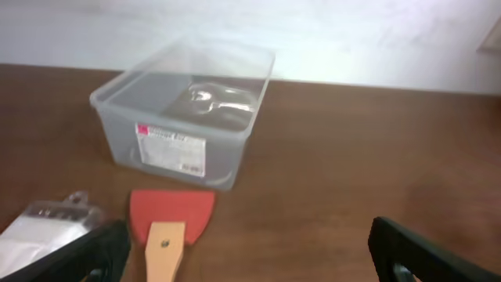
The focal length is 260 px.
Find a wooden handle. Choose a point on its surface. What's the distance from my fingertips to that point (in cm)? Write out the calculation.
Where the fingertips would meet: pixel (248, 231), depth ≈ 9.5 cm
Wooden handle: pixel (166, 238), depth ≈ 24.6 cm
Ahead = object depth - fingertip depth = 24.6 - 9.5 = 15.1 cm
Right of the fingertips ≈ -8.2 cm
Down from the fingertips ≈ 6.1 cm
Total distance = √(ahead² + right² + down²) = √(15.1² + (-8.2)² + 6.1²) = 18.2 cm
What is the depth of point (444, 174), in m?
0.44
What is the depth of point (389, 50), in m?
0.65
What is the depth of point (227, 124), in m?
0.45
